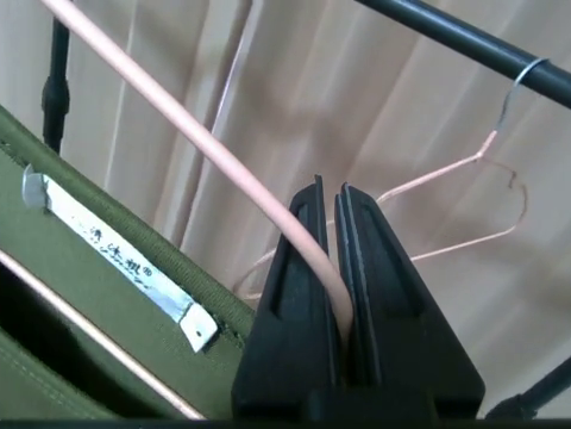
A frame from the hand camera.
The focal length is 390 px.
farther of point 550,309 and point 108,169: point 108,169
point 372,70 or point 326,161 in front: point 372,70
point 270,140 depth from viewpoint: 659 millimetres
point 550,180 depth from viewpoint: 522 millimetres
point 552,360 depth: 658 millimetres
